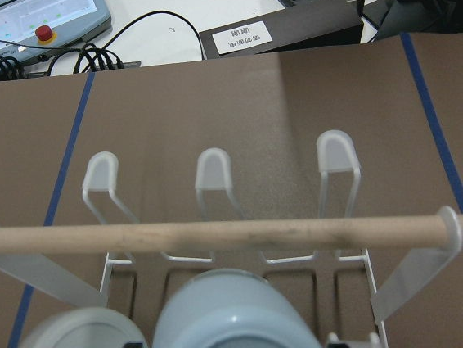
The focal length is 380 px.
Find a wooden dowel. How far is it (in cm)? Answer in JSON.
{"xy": [424, 231], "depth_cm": 15.7}
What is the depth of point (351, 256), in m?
0.323
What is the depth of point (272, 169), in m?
0.386
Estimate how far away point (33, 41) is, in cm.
70.3
